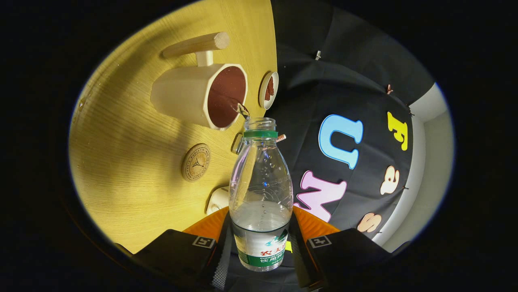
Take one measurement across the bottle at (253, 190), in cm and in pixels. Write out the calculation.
True size ≈ 5.3 cm
Endpoints: (229, 189), (292, 192)
Apparent size = √((292 − 229)² + (192 − 189)²) = 63 px
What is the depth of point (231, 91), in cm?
14.1
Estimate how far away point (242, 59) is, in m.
0.280
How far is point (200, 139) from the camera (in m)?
0.252
